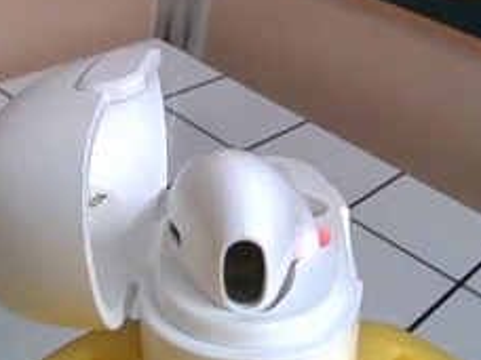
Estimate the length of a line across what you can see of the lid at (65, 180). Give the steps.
Actual span ~ 2.4 cm
Edges: (65, 68), (65, 325)
Span in pixels = 325 - 68 = 257 px
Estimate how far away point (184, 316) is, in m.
0.072
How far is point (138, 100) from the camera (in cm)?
9.1
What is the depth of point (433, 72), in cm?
72.2
